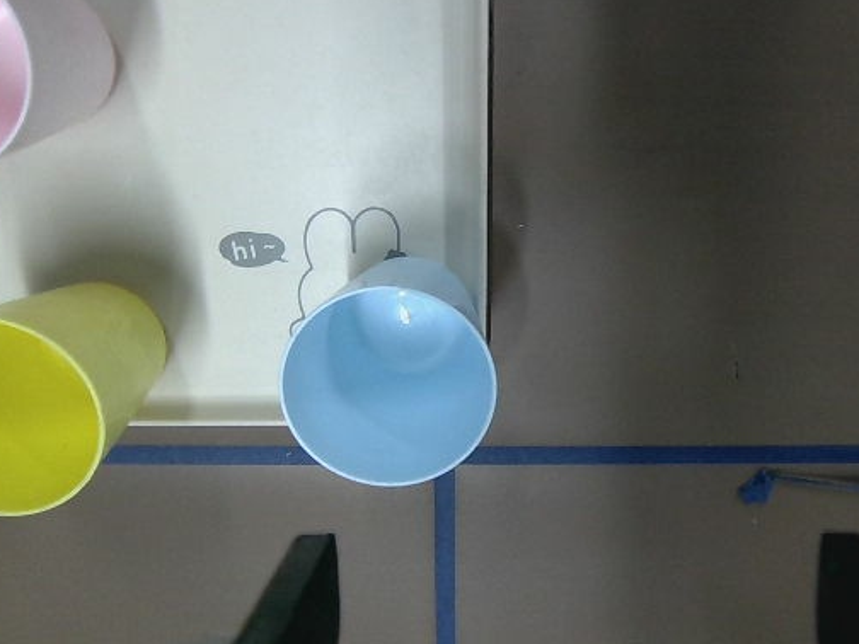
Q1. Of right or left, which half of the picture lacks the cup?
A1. right

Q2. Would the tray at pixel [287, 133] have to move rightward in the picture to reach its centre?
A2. yes

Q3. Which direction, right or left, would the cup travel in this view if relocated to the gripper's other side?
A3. right

